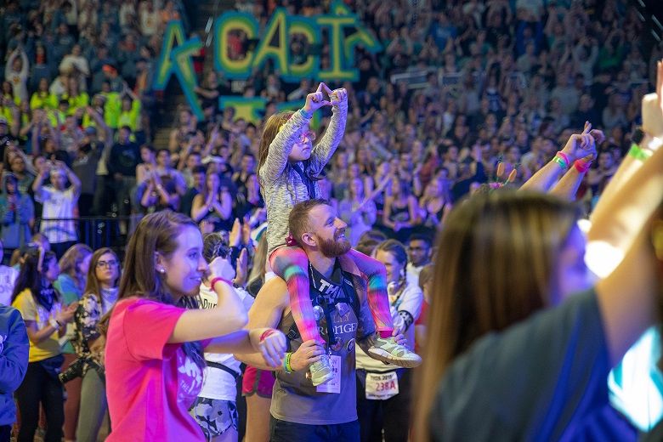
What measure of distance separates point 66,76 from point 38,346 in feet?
30.0

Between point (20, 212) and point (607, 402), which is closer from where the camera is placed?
point (607, 402)

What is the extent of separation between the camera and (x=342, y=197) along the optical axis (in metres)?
12.1

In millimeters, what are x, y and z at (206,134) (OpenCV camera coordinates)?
(-2114, -1465, 14727)

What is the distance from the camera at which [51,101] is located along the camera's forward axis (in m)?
14.7

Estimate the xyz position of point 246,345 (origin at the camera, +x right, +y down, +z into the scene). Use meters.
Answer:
(-0.30, 0.44, 3.06)

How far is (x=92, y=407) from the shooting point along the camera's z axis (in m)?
6.53

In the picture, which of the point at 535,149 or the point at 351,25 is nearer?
the point at 535,149

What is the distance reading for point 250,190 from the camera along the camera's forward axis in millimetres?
10891

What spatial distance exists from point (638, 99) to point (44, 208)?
9.56 meters

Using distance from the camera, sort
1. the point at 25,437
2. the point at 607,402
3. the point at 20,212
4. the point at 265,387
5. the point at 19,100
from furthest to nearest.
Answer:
the point at 19,100, the point at 20,212, the point at 25,437, the point at 265,387, the point at 607,402

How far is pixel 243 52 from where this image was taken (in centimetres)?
1678

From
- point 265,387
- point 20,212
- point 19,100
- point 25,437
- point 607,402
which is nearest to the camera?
point 607,402

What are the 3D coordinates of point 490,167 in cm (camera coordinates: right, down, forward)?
(234, -78, 1276)

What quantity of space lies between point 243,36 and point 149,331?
14588mm

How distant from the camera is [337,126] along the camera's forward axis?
15.6 ft

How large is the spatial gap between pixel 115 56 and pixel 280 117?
12200 millimetres

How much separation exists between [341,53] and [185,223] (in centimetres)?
1379

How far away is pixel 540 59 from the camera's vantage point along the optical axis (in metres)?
15.7

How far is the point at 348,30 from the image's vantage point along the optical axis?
17.0 m

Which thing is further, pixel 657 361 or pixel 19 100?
pixel 19 100

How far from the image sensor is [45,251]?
311 inches

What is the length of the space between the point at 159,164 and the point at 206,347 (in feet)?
30.5
